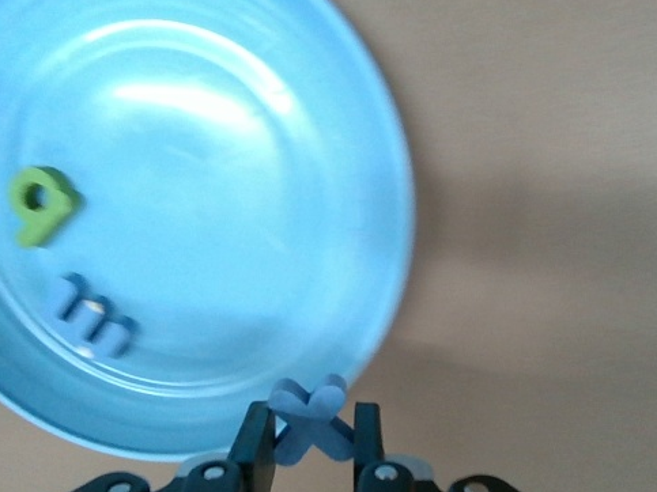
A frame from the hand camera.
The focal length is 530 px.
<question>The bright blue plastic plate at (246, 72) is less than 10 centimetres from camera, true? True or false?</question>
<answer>false</answer>
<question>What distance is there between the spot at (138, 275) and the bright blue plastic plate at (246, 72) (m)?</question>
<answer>~0.092 metres</answer>
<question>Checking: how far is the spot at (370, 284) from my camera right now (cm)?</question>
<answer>I'd estimate 19.2 centimetres.</answer>
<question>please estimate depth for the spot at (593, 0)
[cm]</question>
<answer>Maybe 17.7 centimetres.</answer>
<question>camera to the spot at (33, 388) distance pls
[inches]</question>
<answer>Its depth is about 8.6 inches.</answer>
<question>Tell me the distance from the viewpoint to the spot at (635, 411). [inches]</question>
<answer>8.0 inches from the camera.</answer>
